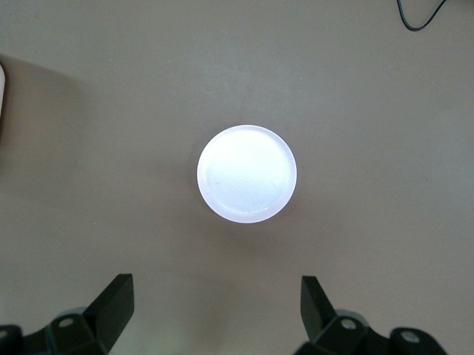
### How far away does the pink plate @ x=247, y=174 sit from the point where this was shot? Round it.
0.55 m.

### Width across the pink plate @ x=247, y=174, please. Round it.
0.19 m.

